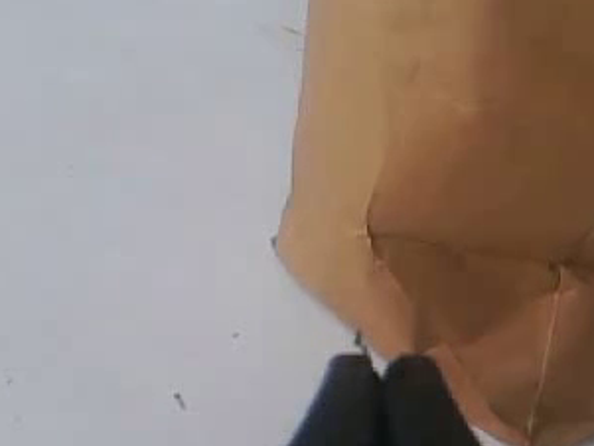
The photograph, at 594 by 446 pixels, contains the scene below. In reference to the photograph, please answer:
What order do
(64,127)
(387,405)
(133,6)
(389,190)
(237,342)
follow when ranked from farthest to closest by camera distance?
(133,6), (64,127), (237,342), (389,190), (387,405)

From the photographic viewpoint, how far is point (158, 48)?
52.9cm

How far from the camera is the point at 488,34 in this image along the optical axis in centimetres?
25.7

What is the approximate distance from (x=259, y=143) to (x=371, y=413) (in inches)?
14.47

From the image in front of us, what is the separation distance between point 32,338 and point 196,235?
0.265ft

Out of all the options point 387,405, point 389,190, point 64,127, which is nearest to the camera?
point 387,405

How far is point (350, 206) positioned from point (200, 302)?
0.073 metres

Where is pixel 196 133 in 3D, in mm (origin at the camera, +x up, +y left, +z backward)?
(43, 48, -463)

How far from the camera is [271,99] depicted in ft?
1.627

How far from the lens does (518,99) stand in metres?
0.259

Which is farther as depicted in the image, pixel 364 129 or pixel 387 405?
pixel 364 129

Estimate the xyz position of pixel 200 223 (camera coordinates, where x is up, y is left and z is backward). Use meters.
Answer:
(0.000, 0.040, -0.405)

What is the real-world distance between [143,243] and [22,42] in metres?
0.182

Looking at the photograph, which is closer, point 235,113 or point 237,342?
point 237,342

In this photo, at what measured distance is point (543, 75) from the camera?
0.250 meters

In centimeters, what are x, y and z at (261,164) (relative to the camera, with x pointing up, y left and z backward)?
(2.7, 1.6, -44.6)

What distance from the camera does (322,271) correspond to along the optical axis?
360 millimetres

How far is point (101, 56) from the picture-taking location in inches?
20.25

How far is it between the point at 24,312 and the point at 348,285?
0.114 metres

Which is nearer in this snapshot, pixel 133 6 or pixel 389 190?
pixel 389 190

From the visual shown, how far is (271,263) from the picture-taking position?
1.276 feet

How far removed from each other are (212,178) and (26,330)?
11.7 centimetres

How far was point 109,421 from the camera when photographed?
31.7cm
